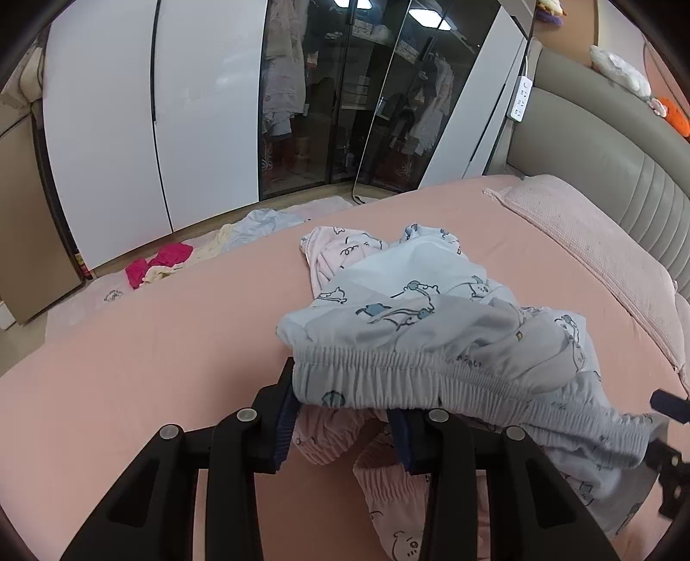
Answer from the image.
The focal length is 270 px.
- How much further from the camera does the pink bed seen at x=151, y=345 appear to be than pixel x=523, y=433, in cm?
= 10.5
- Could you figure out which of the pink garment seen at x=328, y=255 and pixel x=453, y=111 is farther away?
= pixel x=453, y=111
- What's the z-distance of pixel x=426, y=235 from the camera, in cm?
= 21.3
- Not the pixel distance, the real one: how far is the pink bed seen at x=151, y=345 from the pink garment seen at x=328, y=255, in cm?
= 16.4
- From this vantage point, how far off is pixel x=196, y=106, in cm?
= 61.9
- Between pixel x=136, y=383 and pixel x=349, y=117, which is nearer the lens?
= pixel x=136, y=383
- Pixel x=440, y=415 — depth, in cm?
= 7.6
